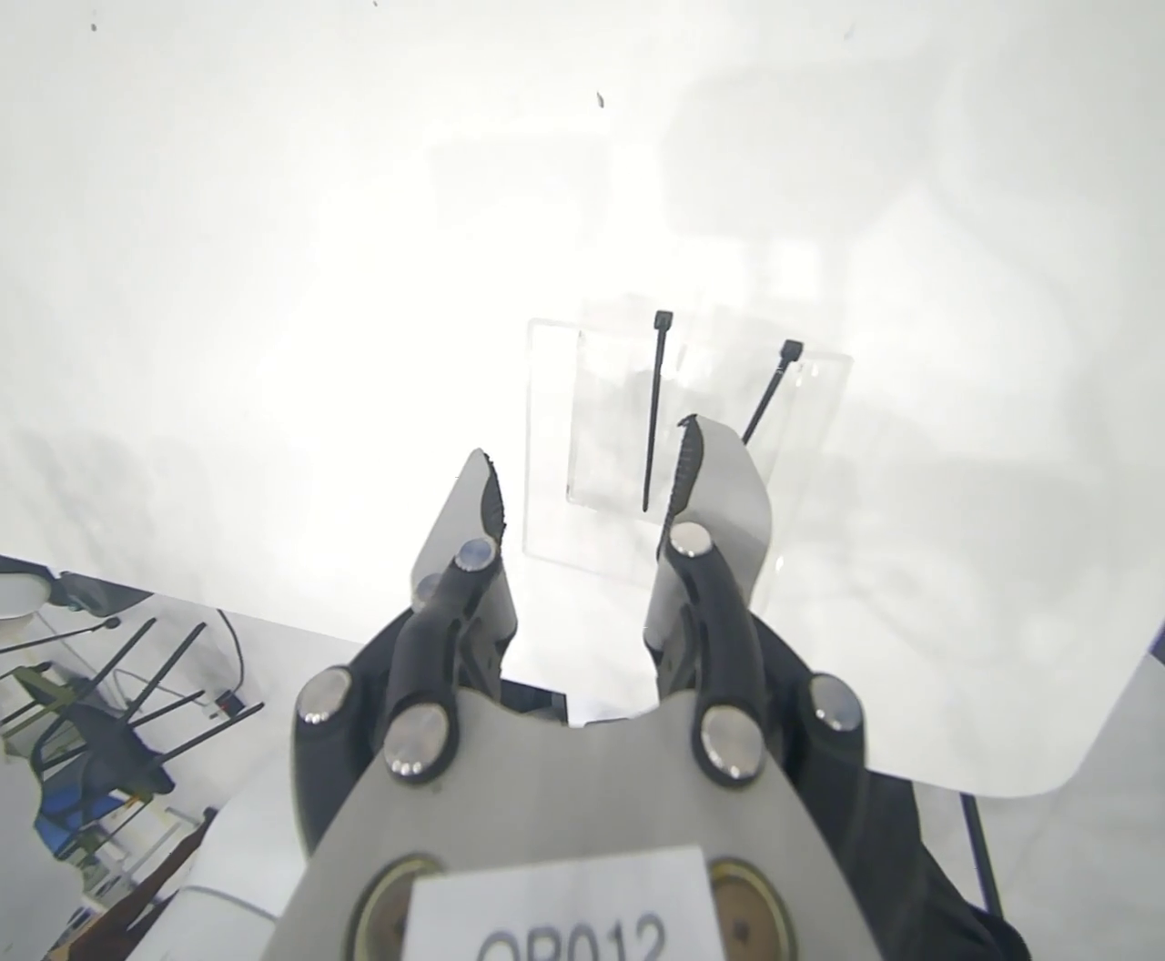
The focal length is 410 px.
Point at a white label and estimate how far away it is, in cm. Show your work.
Position in the image: (644, 905)
Opposite edges: (410, 904), (712, 904)
Span in pixels = 712 − 410 = 302 px
Actual span ≈ 3.3 cm
Distance = focal length × actual span ÷ span in pixels = 410 × 3.3 ÷ 302 = 4.5 cm
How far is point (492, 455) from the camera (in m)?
0.204
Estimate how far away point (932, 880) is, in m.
0.564
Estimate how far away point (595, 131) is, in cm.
13.9
